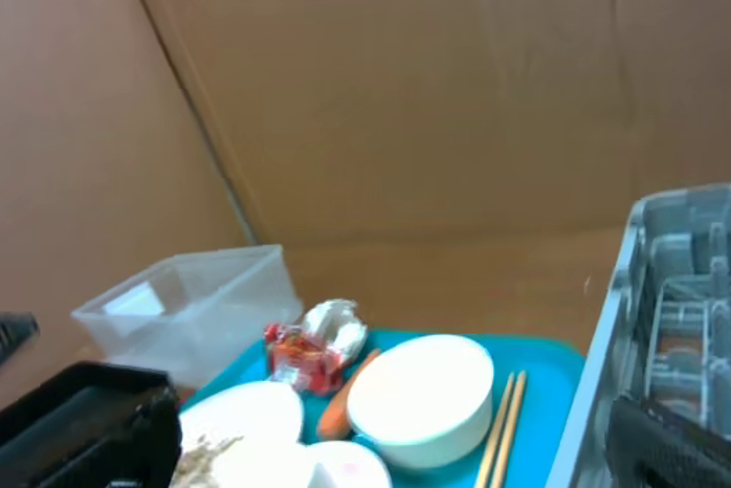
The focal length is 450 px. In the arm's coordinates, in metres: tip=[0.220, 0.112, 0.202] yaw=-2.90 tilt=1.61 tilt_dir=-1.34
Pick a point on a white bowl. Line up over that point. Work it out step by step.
White bowl: at (419, 401)
Where the gripper would land: below the picture
Error right in the picture ≈ -0.036 m
Error up in the picture ≈ 0.211 m
Picture right, in the arm's axes = (cos(yaw), sin(yaw)) = (cos(-2.90), sin(-2.90)) = (-0.971, -0.239)
Picture up, in the arm's axes = (-sin(yaw), cos(yaw)) = (0.239, -0.971)
Move = error right · picture right + error up · picture up = -0.036 · (-0.971, -0.239) + 0.211 · (0.239, -0.971) = (0.085, -0.196) m
Goal = tip + move = (0.220, 0.112) + (0.085, -0.196) = (0.305, -0.084) m
Length of the move = √(0.085² + (-0.196)²) = 0.214 m
Already lined up (within 0.02 m)? 0.214 ≥ 0.02, so no
